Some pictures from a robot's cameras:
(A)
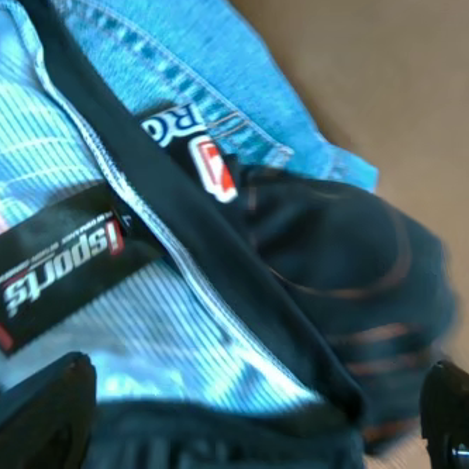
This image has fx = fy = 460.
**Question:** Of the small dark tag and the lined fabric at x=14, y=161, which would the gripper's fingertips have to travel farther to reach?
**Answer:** lined fabric

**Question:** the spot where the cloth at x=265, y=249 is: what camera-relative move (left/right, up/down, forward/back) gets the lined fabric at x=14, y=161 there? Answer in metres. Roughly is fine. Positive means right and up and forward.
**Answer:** (+0.07, -0.03, +0.02)

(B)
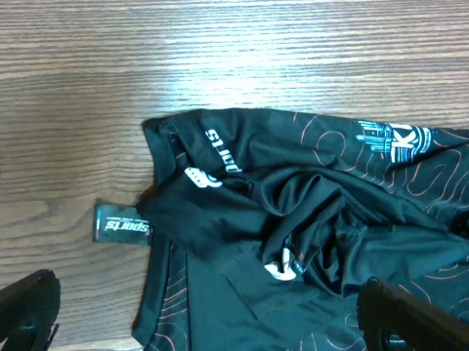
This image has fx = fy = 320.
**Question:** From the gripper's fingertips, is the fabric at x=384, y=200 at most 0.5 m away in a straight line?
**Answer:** Yep.

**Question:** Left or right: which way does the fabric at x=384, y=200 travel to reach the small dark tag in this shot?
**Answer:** left

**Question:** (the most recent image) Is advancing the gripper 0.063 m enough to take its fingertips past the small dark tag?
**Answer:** Nope.

